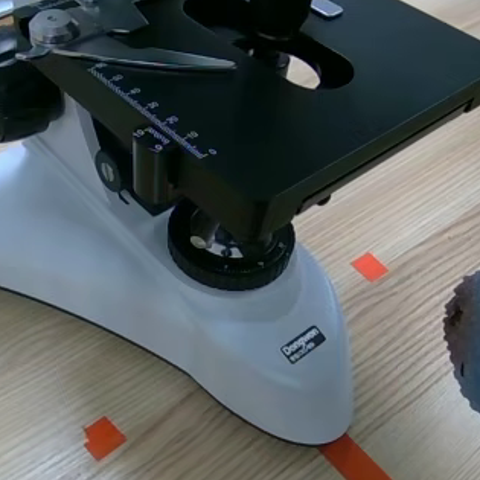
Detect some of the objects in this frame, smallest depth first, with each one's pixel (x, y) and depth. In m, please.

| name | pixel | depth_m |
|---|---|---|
| orange tape | [104, 436] | 0.322 |
| orange tape | [369, 265] | 0.404 |

